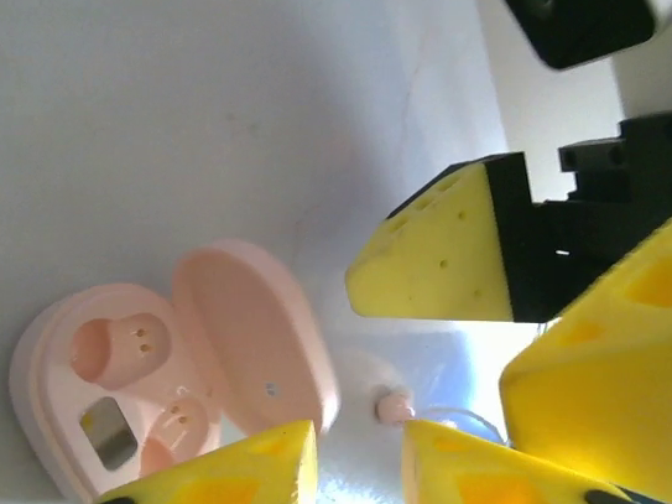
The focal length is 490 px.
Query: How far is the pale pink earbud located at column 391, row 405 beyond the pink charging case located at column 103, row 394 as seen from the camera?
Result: 13.2 centimeters
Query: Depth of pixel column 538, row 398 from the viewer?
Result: 6.9 centimeters
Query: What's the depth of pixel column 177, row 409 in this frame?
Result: 12.1 centimeters
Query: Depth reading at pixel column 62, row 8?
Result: 12.9 centimeters
